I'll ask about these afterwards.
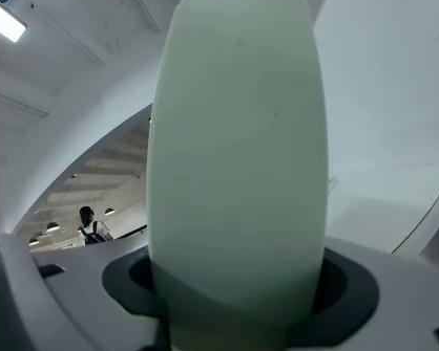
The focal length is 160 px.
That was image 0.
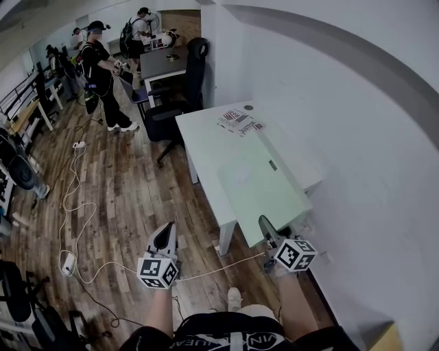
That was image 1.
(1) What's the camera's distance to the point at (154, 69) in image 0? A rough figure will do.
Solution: 1.55 metres
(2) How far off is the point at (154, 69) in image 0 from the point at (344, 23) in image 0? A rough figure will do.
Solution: 1.89 metres
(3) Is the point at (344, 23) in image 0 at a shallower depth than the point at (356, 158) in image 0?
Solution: Yes
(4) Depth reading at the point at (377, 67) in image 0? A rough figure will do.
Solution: 0.24 metres
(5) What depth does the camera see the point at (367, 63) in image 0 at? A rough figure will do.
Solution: 0.26 metres
